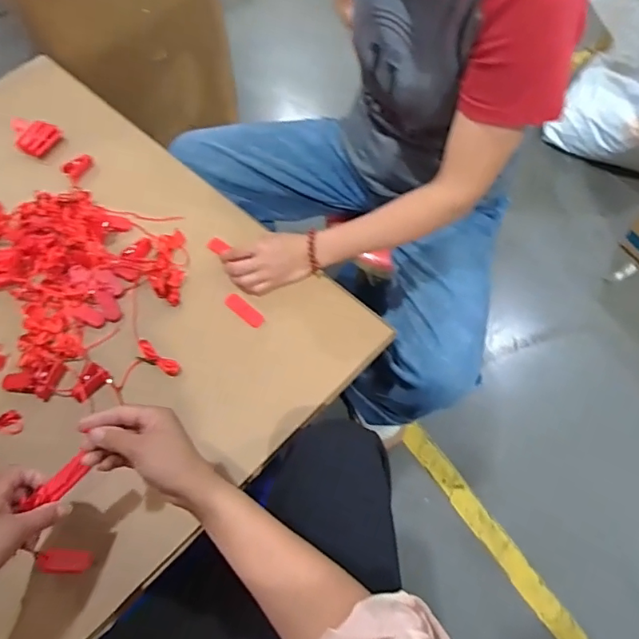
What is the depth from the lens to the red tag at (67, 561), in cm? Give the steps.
Opposite edges: (35, 560), (92, 560)
Real size parallel to the image plane ≈ 6.0 cm
Size in pixels = 92 − 35 = 57 px
Focal length ≈ 530 px
Distance = focal length × real size ÷ size in pixels = 530 × 6.0 ÷ 57 = 55.8 cm
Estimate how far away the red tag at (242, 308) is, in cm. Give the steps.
Opposite edges: (227, 296), (261, 325)
Real size parallel to the image plane ≈ 6.0 cm
Size in pixels = √((261 − 227)² + (325 − 296)²) = 45 px
Distance = focal length × real size ÷ size in pixels = 530 × 6.0 ÷ 45 = 70.7 cm
